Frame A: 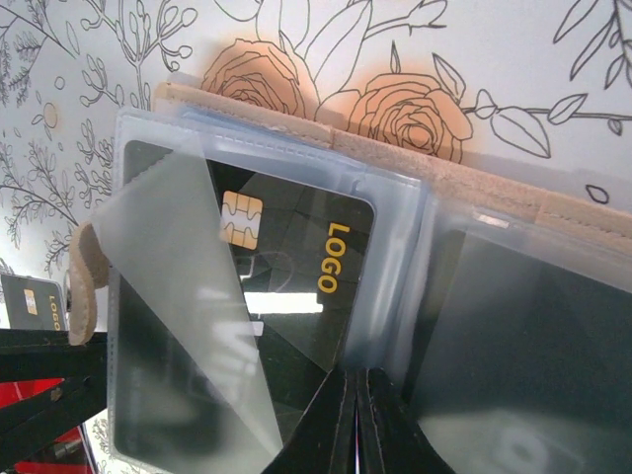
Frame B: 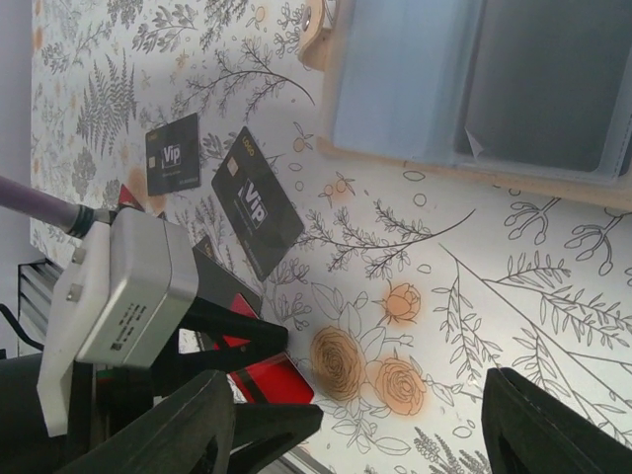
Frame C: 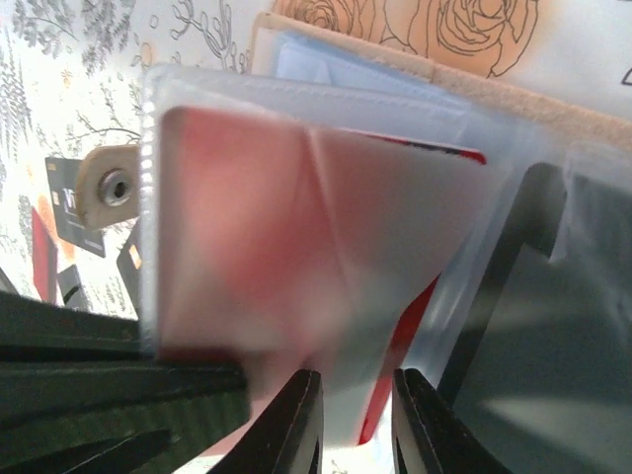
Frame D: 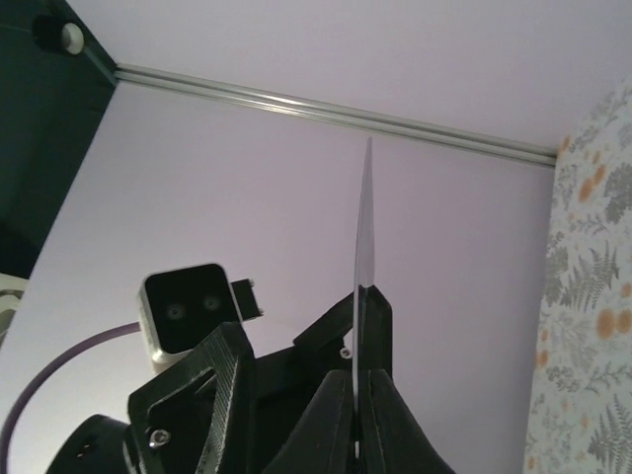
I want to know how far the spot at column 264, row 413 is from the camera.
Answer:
about 19.0 cm
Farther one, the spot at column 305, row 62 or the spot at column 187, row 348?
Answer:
the spot at column 305, row 62
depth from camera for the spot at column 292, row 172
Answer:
about 87.1 cm
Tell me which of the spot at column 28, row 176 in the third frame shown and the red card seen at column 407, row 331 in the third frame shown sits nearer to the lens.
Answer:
the red card seen at column 407, row 331 in the third frame shown
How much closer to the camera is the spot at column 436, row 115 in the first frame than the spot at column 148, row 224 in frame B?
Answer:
7.4 cm
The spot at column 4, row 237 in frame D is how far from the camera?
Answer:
about 231.6 cm
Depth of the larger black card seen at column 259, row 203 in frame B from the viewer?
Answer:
about 26.6 cm
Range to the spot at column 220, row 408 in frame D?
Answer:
about 12.9 cm
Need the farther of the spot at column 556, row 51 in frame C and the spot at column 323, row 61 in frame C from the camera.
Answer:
the spot at column 323, row 61 in frame C
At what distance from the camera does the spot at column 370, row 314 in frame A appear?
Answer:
about 8.4 cm
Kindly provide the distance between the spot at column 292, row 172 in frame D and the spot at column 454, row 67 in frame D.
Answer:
about 36.5 cm
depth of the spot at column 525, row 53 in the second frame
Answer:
about 14.2 cm
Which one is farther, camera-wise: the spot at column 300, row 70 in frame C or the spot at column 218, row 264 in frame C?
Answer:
the spot at column 300, row 70 in frame C
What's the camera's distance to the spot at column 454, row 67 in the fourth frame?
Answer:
about 68.5 cm
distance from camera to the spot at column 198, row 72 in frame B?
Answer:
about 31.2 cm
